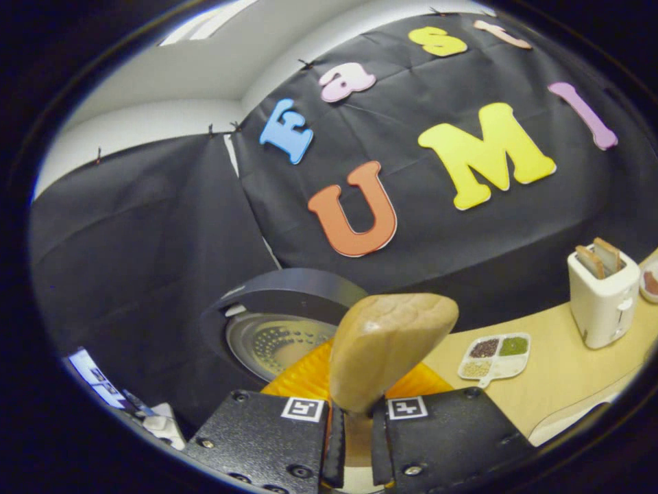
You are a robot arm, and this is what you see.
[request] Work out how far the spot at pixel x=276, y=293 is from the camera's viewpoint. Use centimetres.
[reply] Roughly 12.0 cm from the viewpoint.
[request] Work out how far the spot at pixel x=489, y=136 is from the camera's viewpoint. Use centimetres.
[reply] Roughly 44.2 cm from the viewpoint.
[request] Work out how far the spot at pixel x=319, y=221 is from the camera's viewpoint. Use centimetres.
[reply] Roughly 81.5 cm from the viewpoint.
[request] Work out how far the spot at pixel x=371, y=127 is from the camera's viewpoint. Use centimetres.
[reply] Roughly 64.3 cm from the viewpoint.
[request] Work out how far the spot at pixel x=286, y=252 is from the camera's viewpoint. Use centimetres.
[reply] Roughly 88.7 cm from the viewpoint.
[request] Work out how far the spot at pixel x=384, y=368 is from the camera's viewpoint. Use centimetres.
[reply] Roughly 5.8 cm from the viewpoint.
